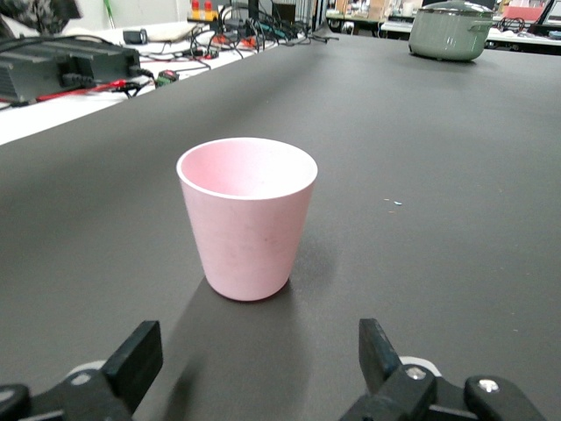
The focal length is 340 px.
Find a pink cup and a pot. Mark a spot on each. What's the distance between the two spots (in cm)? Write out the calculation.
Pink cup: at (246, 186), depth ≈ 22.4 cm
Pot: at (450, 30), depth ≈ 105.6 cm
Difference in the image plane ≈ 78.5 cm
Depth difference = 105.6 - 22.4 = 83.2 cm
Distance = sqrt(difference in the image plane^2 + depth difference^2) = sqrt(78.5^2 + 83.2^2) = 114.4 cm
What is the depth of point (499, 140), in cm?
49.0
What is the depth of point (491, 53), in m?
1.399
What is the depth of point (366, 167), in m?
0.385
